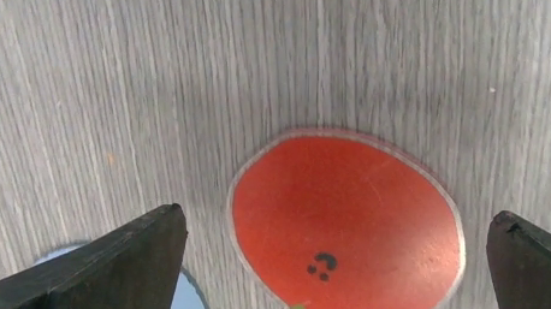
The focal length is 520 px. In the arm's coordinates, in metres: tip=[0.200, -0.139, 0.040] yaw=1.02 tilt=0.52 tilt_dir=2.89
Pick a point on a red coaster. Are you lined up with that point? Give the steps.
Red coaster: pixel (348, 231)
Going straight down, the gripper lands at: (349, 178)
Offset right in the image ≈ -0.001 m
Offset up in the image ≈ -0.022 m
Image right, in the arm's axes = (cos(yaw), sin(yaw)) = (cos(1.02), sin(1.02)) = (0.523, 0.852)
Image up, in the arm's axes = (-sin(yaw), cos(yaw)) = (-0.852, 0.523)
Move = offset right × image right + offset up × image up = -0.001 × (0.523, 0.852) + (-0.022) × (-0.852, 0.523) = (0.018, -0.012) m
New position = tip + move = (0.200, -0.139) + (0.018, -0.012) = (0.218, -0.151) m
Length of the move = √(0.018² + (-0.012)²) = 0.022 m
Lined up (within 0.02 m)? 0.022 ≥ 0.02, so no
